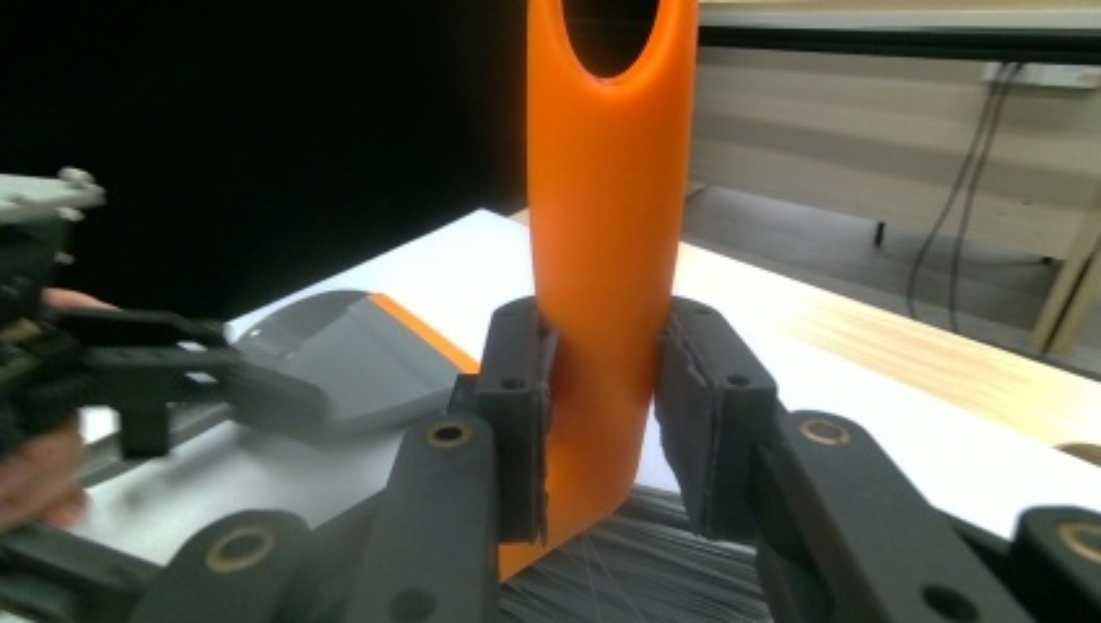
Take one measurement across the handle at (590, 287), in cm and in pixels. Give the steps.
Real size ≈ 2.2 cm
Edge pixels: (535, 285), (670, 291)
Apparent size = √((670 - 535)² + (291 - 285)²) = 135 px
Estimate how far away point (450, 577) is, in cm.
4.7
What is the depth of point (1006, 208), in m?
1.16
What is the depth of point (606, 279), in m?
0.09
